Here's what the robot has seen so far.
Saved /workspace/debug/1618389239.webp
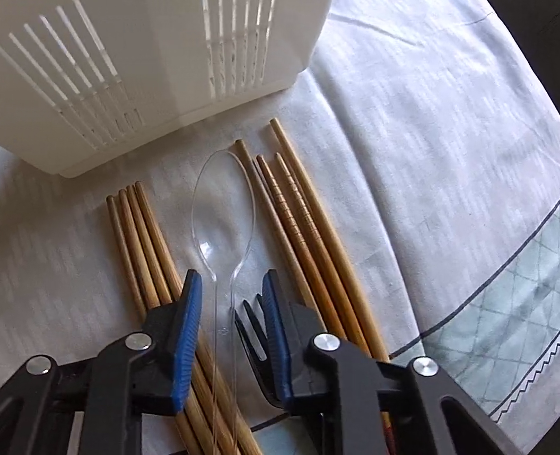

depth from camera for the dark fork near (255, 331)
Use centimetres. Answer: around 13.6 centimeters
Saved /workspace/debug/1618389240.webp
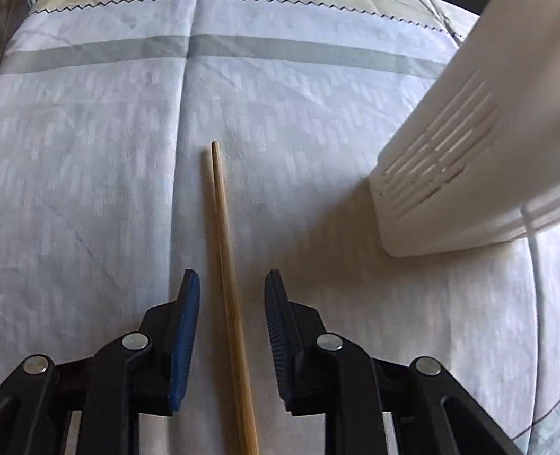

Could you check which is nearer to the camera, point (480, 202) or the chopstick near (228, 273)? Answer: point (480, 202)
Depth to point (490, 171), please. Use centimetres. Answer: around 8.3 centimeters
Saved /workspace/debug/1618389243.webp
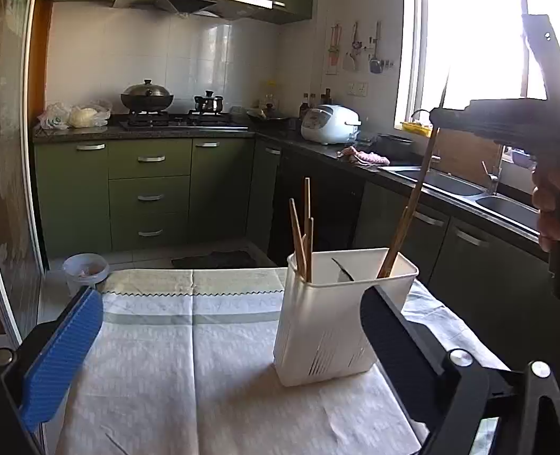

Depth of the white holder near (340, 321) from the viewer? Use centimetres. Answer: around 33.1 centimeters
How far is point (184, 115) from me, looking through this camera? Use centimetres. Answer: around 198.6 centimeters
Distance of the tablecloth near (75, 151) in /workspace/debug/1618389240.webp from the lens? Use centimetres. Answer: around 14.3 centimeters
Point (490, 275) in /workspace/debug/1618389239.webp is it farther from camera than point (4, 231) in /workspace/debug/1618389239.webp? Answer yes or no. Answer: yes
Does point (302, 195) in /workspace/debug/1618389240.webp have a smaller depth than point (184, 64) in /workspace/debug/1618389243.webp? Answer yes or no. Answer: yes
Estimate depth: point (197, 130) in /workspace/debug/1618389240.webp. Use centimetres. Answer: around 16.1 centimeters
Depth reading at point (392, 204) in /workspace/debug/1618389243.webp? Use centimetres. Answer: around 116.9 centimeters
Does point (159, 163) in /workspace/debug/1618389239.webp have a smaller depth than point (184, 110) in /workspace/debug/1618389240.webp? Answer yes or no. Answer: yes
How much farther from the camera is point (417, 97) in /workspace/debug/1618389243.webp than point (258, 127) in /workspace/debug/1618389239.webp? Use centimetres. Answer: 152.8 centimeters
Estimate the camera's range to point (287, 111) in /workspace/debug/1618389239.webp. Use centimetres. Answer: around 15.4 centimeters
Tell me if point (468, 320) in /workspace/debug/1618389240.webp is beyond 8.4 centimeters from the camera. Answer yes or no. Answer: yes
